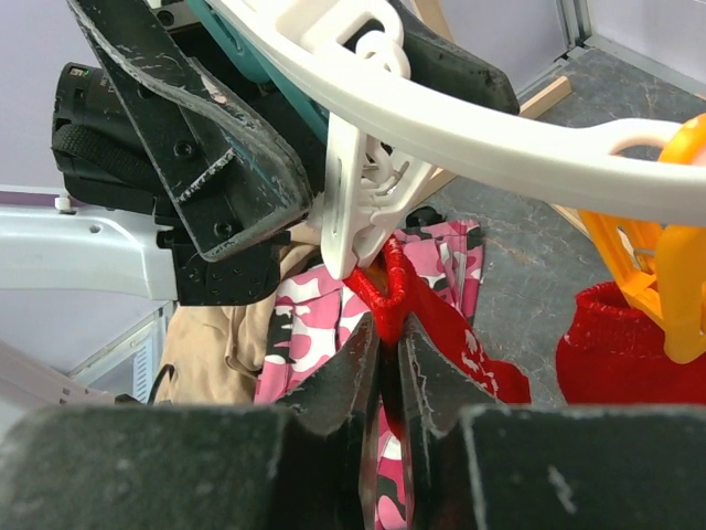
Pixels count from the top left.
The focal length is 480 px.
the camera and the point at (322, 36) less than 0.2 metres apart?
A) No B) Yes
B)
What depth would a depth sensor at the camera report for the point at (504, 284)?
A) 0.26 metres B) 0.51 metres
B)
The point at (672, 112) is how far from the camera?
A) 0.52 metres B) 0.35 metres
A)
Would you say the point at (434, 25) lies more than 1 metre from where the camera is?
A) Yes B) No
B)
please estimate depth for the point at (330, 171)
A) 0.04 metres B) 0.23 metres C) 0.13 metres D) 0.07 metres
C)
